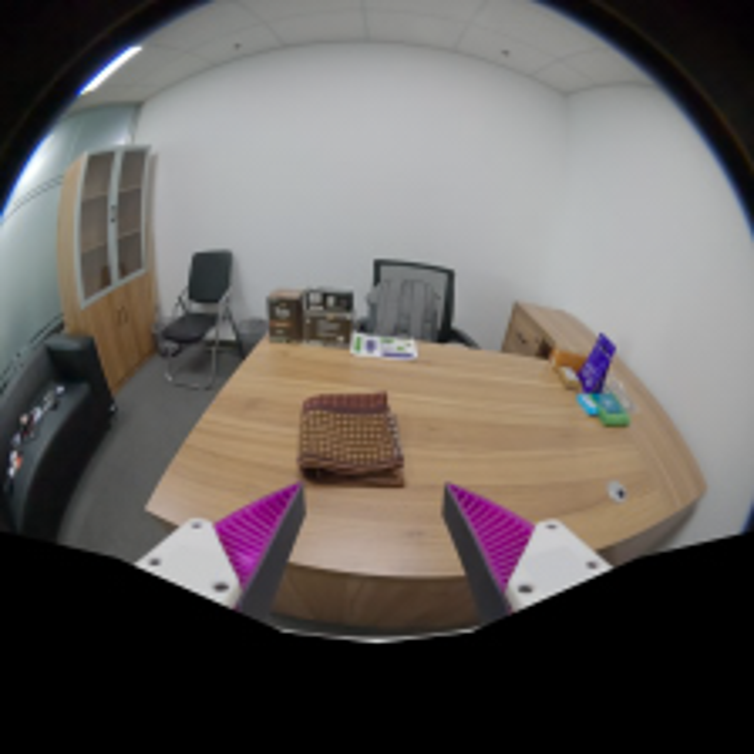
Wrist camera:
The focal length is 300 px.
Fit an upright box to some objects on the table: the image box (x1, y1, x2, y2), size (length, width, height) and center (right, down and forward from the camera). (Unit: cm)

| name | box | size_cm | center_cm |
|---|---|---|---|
| brown woven cloth | [300, 394, 404, 488] | [17.5, 17.4, 4.9] | [-5.0, 11.4, 52.2] |

